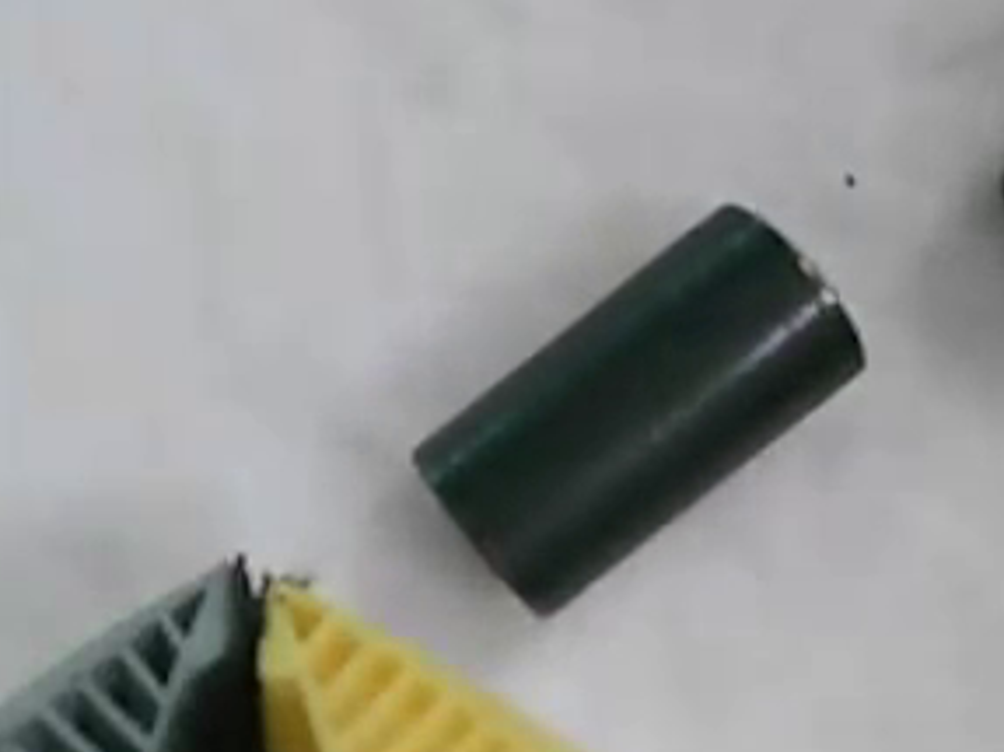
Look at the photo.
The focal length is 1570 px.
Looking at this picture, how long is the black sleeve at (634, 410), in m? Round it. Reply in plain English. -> Somewhere around 0.04 m.
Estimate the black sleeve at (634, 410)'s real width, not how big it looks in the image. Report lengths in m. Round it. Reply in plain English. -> I'd say 0.02 m.
